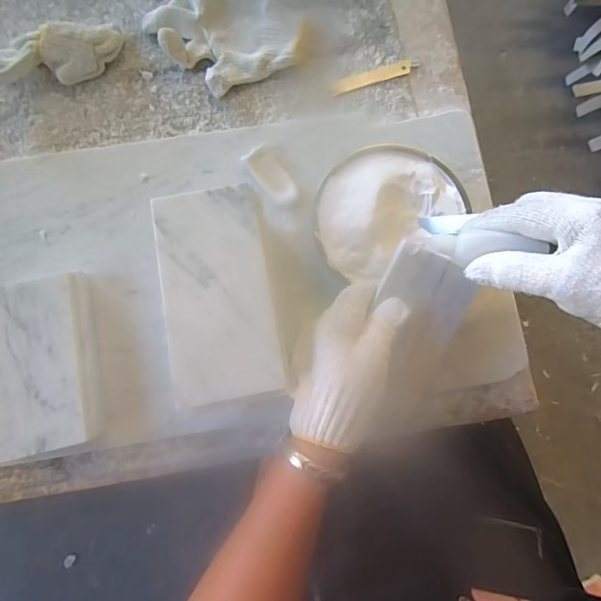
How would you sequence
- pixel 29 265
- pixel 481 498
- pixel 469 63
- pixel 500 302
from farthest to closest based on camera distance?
pixel 469 63 > pixel 481 498 > pixel 29 265 > pixel 500 302

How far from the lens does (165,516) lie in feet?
3.848

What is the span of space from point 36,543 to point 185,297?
117.5cm

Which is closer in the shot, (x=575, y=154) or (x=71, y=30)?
(x=71, y=30)

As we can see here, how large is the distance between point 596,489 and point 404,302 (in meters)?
1.286

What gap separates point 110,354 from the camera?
0.426m

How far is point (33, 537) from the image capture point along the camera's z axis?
45.26 inches

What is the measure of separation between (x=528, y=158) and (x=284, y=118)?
1223 mm

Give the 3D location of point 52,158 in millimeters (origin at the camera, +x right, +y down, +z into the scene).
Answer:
(-258, -151, 442)

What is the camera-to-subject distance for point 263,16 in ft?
1.475

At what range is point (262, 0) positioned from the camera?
17.61 inches

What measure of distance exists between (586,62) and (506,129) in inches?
11.39

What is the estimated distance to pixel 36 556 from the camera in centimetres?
114.7

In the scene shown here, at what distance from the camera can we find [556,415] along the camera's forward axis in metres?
1.245

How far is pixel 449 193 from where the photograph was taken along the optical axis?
1.272 feet

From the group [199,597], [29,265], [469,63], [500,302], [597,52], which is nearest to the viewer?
[199,597]

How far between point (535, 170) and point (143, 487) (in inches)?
60.26

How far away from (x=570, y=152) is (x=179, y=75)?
1301 mm

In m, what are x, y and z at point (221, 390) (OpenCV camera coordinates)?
(-0.053, 0.059, 0.296)

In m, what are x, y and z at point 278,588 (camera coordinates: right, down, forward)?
(-0.013, 0.192, 0.304)

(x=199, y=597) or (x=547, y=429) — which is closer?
(x=199, y=597)

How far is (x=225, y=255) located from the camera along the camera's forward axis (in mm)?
307
